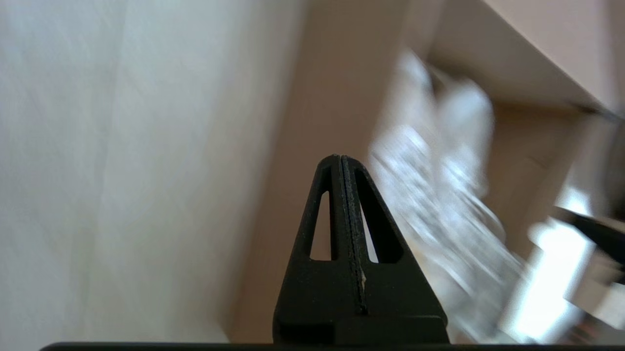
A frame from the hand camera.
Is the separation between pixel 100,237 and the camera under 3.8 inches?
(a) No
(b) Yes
(a)
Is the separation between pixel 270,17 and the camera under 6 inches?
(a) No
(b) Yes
(a)
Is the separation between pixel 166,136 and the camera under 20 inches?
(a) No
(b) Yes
(b)
